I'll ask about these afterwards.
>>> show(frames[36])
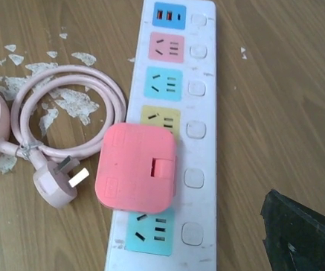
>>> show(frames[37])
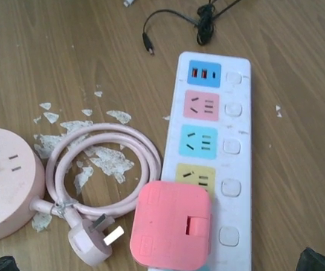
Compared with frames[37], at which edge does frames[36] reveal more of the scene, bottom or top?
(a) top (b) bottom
b
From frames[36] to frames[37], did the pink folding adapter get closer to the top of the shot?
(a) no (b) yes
a
